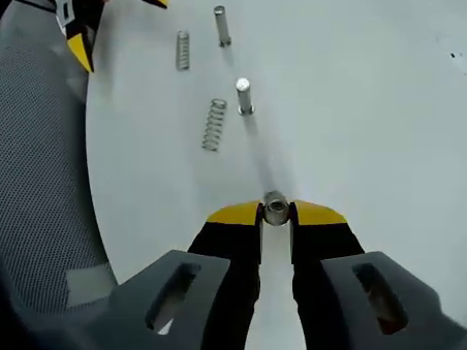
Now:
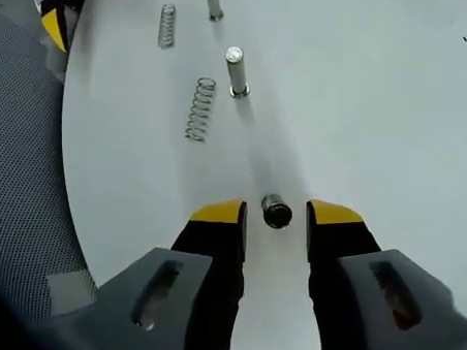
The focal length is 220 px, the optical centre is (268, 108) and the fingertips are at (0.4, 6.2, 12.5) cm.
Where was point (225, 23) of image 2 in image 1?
[233, 48]
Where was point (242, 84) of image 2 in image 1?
[248, 104]
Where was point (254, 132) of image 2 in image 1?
[259, 144]
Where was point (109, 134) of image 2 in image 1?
[132, 145]
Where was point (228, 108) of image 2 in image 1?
[237, 124]
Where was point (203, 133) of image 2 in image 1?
[217, 144]
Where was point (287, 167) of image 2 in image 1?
[287, 174]
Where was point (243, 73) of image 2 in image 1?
[249, 96]
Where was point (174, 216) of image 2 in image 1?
[189, 218]
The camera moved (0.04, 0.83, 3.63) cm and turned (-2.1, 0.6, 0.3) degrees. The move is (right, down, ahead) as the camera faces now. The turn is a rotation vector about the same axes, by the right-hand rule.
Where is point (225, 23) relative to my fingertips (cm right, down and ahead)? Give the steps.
Match in image 1: (233, 48)
Lens distortion: too large to triangulate
Estimated depth ≈ 21.3 cm
Right of the camera ≈ -4.5 cm
Down from the camera ≈ -8.9 cm
Offset = (right, down, depth) - fingertips = (-4.5, -8.9, 21.3) - (0.4, 6.2, 12.5) = (-4.9, -15.1, 8.8) cm
Between the fingers? no
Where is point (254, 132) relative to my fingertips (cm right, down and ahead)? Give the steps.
Match in image 1: (259, 144)
Lens distortion: small
Corrected for the turn = (259, 144) rotated by (2.1, -0.6, -0.3) degrees = (257, 136)
Parallax in y = 136 - 132 = 4 px, too small to triangulate
Estimated depth ≈ 17.7 cm
Right of the camera = (x - centre x) * depth / focal length = (254 - 268) * 17.7 / 220 = -1.1 cm
Down from the camera = (y - centre y) * depth / focal length = (132 - 108) * 17.7 / 220 = 1.9 cm
Offset = (right, down, depth) - fingertips = (-1.1, 1.9, 17.7) - (0.4, 6.2, 12.5) = (-1.5, -4.3, 5.2) cm
Between the fingers? no
